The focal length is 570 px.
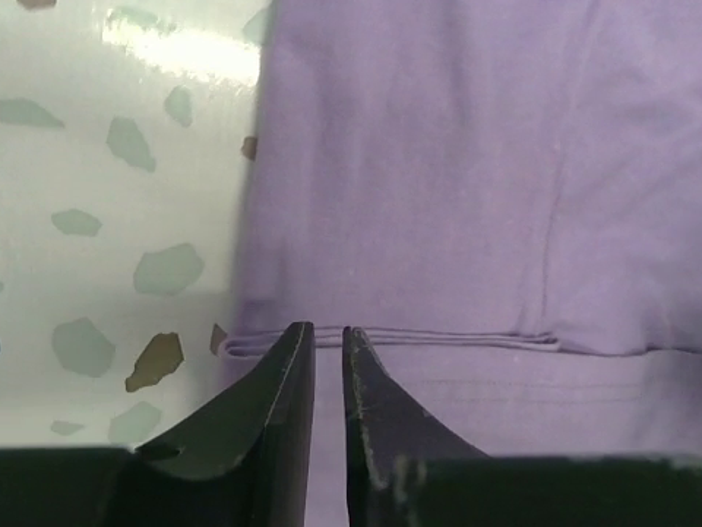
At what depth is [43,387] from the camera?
0.510 feet

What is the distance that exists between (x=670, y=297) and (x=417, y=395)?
0.426 ft

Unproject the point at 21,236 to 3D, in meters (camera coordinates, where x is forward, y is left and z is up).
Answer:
(0.143, 0.083, 0.007)

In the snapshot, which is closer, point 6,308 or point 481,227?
point 6,308

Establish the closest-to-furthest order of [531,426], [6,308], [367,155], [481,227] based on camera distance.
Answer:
[6,308] → [367,155] → [481,227] → [531,426]

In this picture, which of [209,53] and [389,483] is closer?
[389,483]

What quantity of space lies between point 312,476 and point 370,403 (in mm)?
121

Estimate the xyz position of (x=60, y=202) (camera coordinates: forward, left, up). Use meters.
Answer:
(0.145, 0.074, 0.015)

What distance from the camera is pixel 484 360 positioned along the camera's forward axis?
220 millimetres

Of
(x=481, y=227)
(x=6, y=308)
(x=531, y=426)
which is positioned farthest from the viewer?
(x=531, y=426)

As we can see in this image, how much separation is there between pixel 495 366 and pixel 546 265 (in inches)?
1.73

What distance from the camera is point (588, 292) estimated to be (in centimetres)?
23.2

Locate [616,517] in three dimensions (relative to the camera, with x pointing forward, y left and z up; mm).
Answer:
(32, -15, -14)

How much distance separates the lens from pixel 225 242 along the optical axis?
0.17m

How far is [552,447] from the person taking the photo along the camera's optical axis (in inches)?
9.72

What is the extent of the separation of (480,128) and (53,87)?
5.04 inches

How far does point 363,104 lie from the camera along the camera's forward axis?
0.17 meters

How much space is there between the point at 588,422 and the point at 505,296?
3.33 inches

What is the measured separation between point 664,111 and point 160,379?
8.28 inches

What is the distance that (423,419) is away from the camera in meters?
0.09

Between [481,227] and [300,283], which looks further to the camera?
[481,227]

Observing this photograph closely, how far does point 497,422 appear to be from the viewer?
0.23 metres

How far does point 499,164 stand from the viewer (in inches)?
7.80
